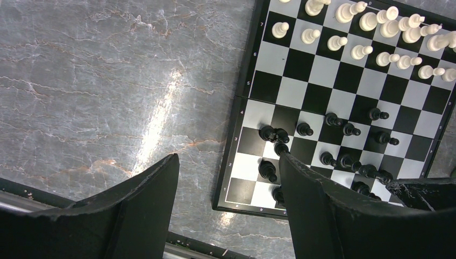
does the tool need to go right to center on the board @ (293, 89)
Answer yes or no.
yes
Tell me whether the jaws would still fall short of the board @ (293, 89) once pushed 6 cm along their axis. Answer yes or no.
yes
